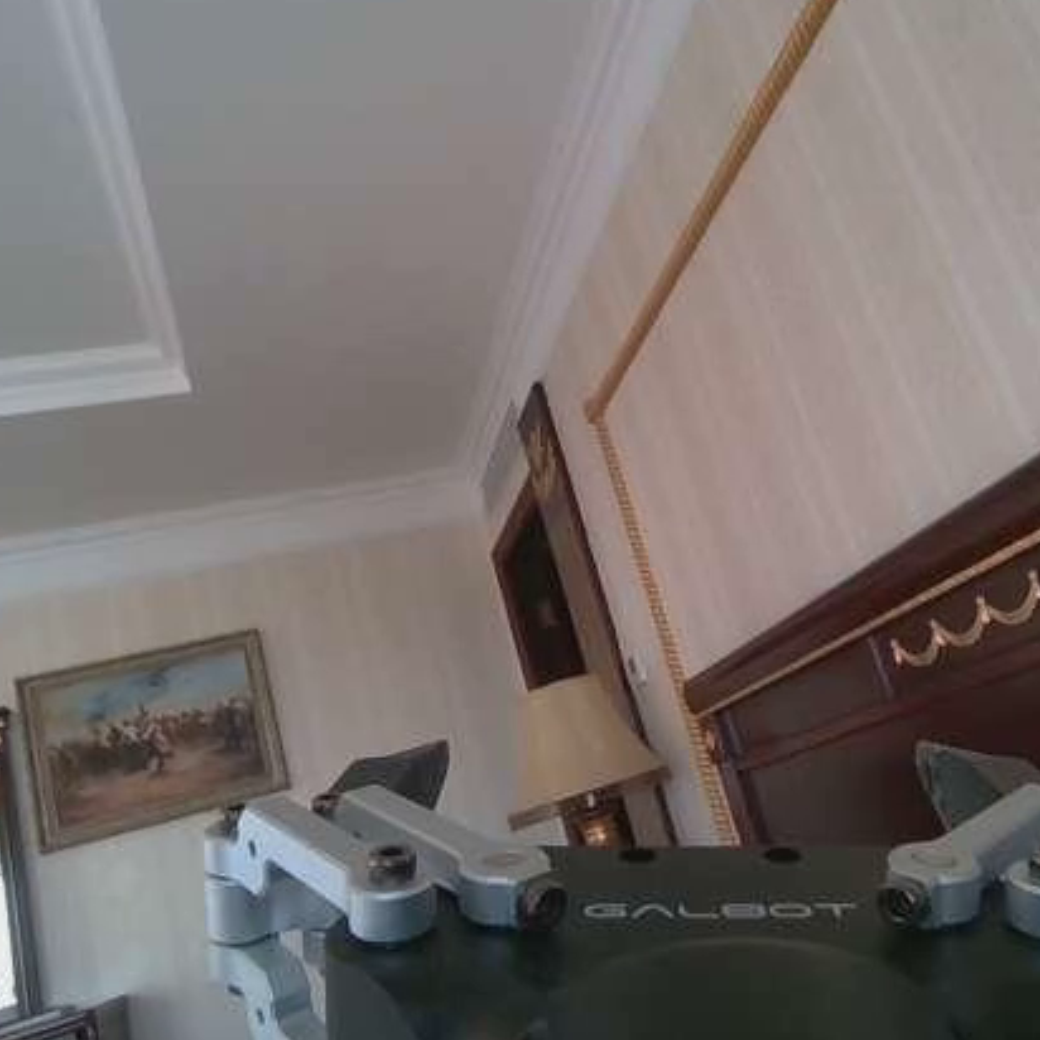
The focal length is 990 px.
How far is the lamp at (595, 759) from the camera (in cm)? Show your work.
Physical size ≈ 37.4 cm
Edges: (520, 752), (663, 767)
Size in pixels = √((663 − 520)² + (767 − 752)²) = 144 px
Distance = focal length × physical size / size in pixels = 990 × 37.4 / 144 = 257.1 cm
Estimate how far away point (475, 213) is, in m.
2.605
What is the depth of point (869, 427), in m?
1.560
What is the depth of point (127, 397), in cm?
291.3
